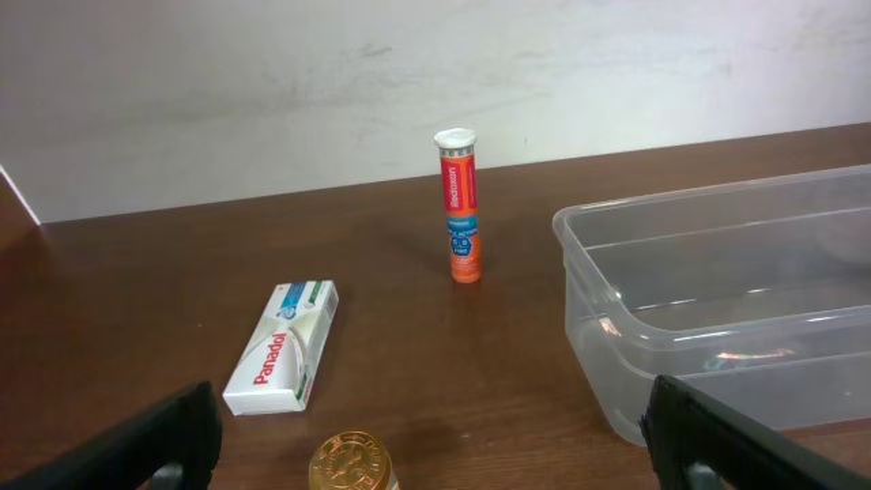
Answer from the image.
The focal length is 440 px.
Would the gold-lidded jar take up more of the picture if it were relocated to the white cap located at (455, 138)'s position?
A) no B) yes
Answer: A) no
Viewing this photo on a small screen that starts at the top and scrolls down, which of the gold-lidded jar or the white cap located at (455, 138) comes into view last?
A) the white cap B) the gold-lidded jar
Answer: B) the gold-lidded jar
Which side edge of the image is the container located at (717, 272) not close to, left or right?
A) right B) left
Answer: B) left
